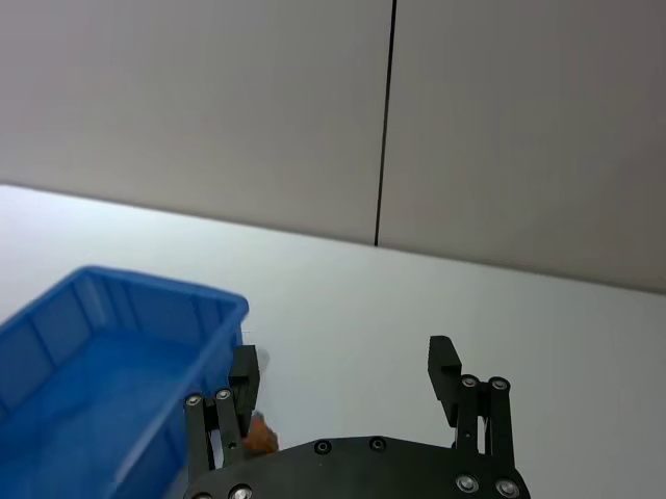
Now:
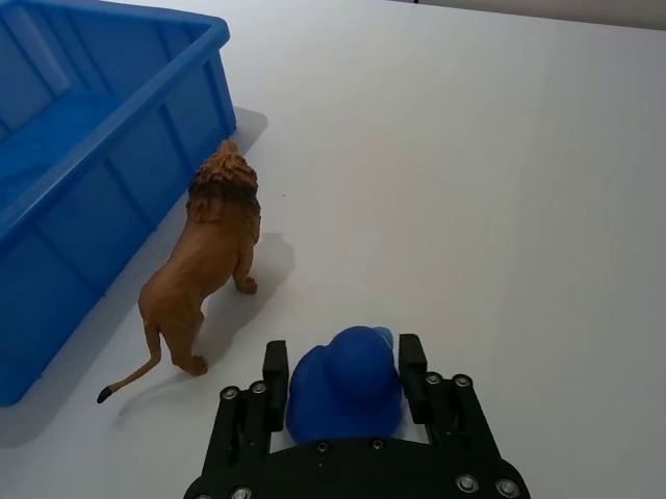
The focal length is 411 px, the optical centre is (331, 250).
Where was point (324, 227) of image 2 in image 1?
hidden
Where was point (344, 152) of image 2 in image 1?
[331, 390]
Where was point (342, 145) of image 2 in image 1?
[329, 383]
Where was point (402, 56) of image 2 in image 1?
[369, 299]
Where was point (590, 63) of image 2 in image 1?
[505, 309]
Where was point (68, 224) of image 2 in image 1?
[133, 485]
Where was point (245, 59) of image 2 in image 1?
[247, 297]
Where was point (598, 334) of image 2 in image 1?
out of view
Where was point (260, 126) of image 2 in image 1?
[263, 363]
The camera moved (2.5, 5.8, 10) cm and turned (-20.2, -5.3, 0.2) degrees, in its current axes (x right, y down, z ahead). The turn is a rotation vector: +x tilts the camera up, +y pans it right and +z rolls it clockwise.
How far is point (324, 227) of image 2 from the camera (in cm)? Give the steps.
In image 1: hidden, so can't triangulate
Depth ~ 23.7 cm
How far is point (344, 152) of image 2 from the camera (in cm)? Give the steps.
In image 1: (331, 390)
Lens distortion: small
With the camera's turn undone = (331, 390) rotated by (20.2, 5.3, -0.2) degrees = (369, 240)
Disparity in y = 240 - 152 = 88 px
Pixels from centre = 240 - 250 = -10 px
Depth = (focal length * move down - pixels from centre * move ahead) / disparity = (411 * 5.8 - (-10) * 10) / 88 = (2383.8 - (-100)) / 88 = 2483.8 / 88 = 28.2 cm
